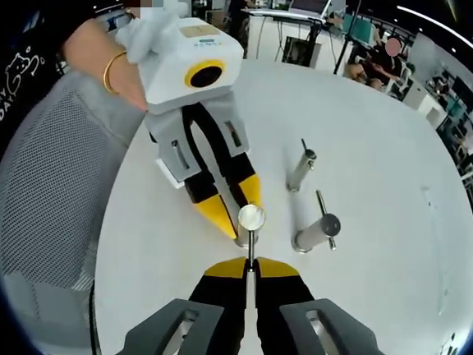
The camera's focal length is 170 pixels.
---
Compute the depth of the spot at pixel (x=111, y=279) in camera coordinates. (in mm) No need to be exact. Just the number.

136

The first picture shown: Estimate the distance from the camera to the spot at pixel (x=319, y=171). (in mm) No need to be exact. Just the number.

223

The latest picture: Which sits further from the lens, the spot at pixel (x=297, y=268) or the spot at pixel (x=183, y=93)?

spot at pixel (x=297, y=268)

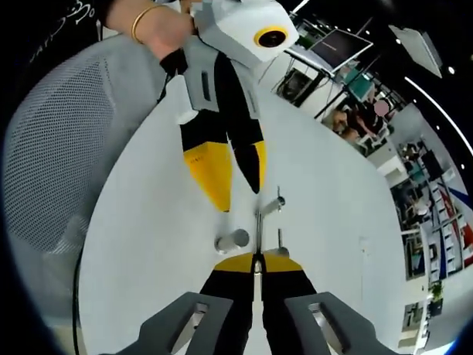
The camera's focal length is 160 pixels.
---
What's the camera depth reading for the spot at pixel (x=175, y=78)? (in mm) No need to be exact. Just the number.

81

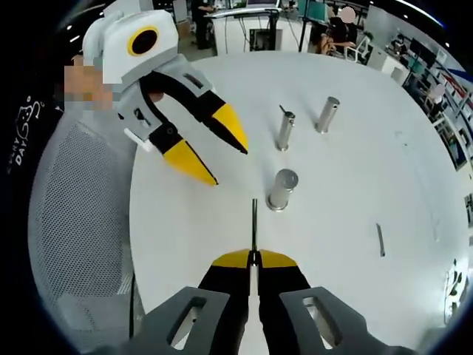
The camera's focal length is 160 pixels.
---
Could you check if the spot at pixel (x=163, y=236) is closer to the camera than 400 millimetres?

Yes

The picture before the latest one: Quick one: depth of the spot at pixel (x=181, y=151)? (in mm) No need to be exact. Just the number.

259

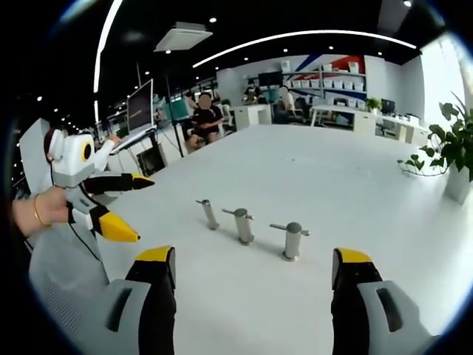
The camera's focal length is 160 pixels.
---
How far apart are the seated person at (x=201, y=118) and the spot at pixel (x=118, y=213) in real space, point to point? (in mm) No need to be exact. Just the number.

2290

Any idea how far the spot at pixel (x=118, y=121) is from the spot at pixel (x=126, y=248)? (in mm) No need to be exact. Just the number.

4635

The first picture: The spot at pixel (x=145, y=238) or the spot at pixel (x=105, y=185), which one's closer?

spot at pixel (x=145, y=238)

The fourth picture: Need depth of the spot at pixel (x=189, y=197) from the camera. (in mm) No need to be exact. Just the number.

387

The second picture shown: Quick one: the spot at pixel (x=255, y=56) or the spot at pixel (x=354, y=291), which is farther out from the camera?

spot at pixel (x=354, y=291)

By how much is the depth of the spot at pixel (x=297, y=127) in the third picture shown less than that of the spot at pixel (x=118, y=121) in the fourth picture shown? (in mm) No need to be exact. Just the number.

2764

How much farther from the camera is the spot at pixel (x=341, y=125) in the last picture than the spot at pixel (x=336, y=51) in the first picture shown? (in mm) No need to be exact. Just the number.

2371

